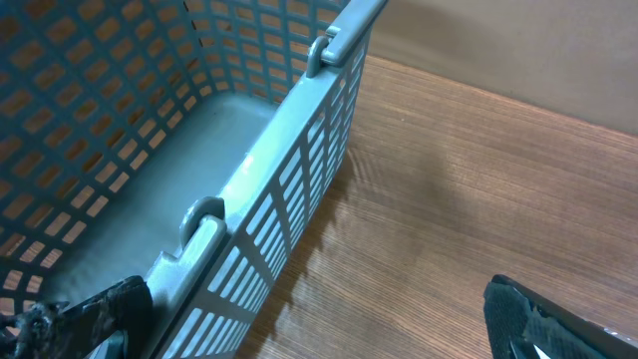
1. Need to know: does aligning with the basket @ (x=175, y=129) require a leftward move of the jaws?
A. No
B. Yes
B. Yes
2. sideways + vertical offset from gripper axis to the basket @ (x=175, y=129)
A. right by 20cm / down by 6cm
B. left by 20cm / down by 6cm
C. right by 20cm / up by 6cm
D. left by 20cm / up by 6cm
B. left by 20cm / down by 6cm
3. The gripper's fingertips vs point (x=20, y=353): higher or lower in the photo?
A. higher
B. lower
A. higher
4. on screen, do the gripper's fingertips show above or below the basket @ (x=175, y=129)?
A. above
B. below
B. below
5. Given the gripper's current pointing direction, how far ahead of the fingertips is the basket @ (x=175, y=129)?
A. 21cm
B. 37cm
B. 37cm
